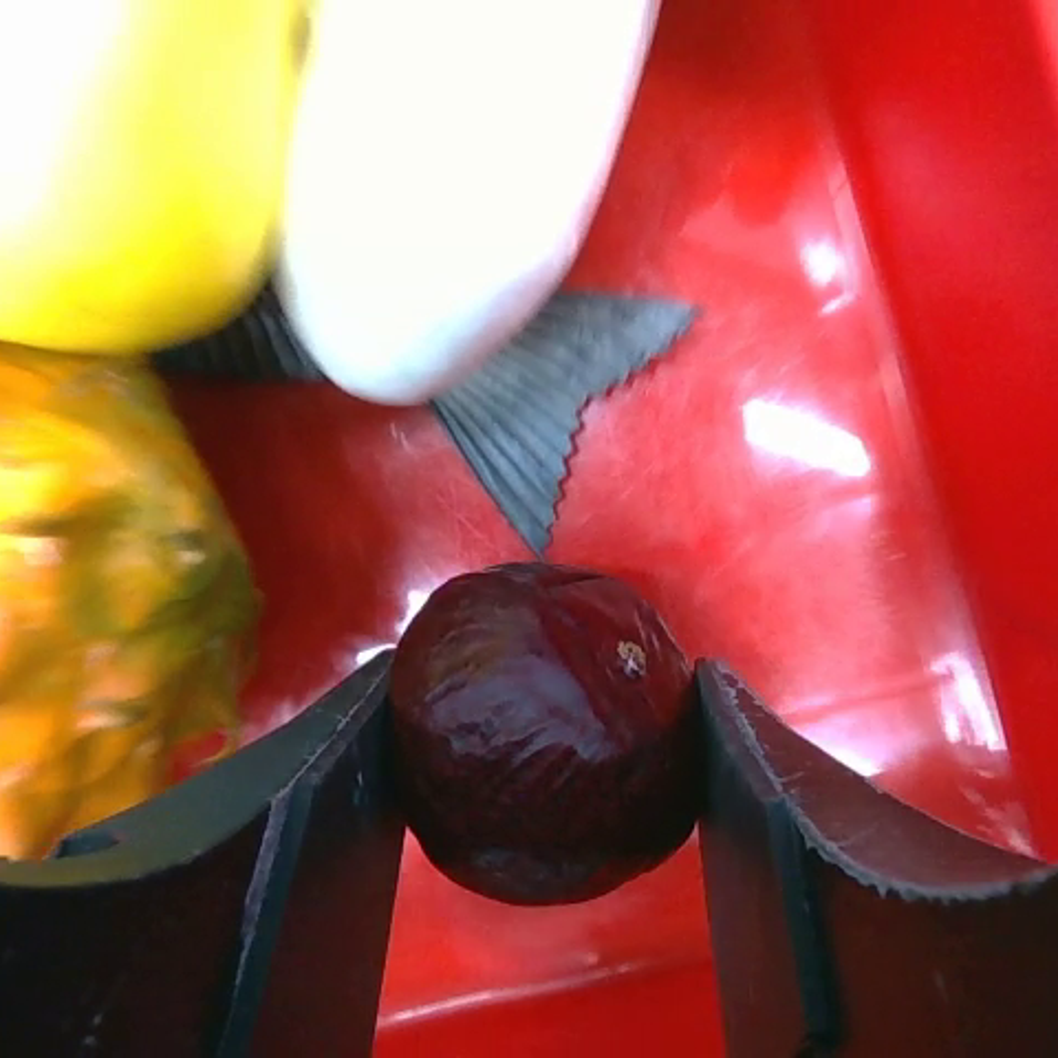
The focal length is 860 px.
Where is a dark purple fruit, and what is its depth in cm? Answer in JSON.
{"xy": [547, 721], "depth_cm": 11.3}
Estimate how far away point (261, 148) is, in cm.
10.7
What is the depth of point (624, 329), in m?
0.17
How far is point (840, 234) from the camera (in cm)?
16.6
